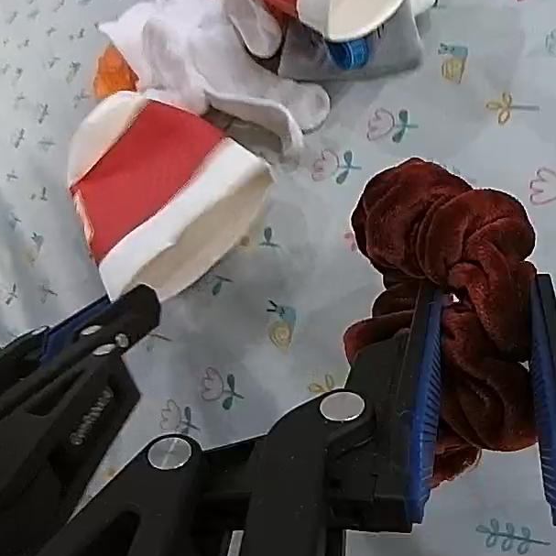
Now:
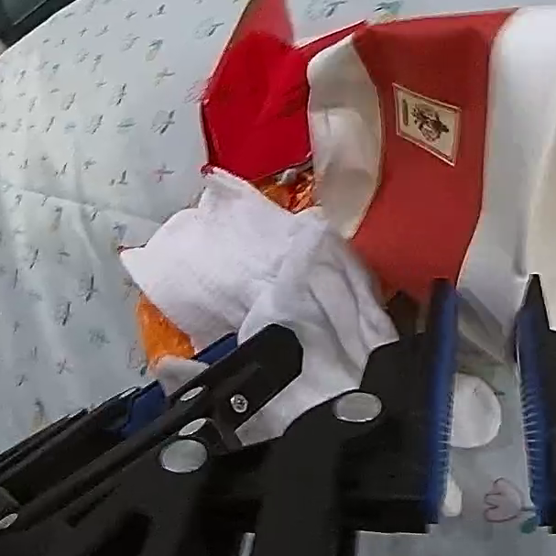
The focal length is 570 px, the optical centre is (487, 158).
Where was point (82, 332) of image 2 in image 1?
[33, 144]
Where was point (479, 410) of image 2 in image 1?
[316, 107]
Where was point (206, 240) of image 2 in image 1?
[156, 15]
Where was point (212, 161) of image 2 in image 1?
out of view
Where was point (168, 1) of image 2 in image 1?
out of view
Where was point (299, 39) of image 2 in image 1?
out of view
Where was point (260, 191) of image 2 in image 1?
out of view
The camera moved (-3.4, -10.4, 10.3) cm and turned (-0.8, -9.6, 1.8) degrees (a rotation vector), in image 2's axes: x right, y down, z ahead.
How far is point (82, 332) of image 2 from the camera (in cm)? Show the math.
In image 1: (33, 144)
Lens distortion: too large to triangulate
Depth by eye ~ 25.2 cm
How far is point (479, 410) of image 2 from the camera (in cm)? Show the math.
In image 1: (316, 107)
Lens distortion: too large to triangulate
Depth by eye ~ 16.5 cm
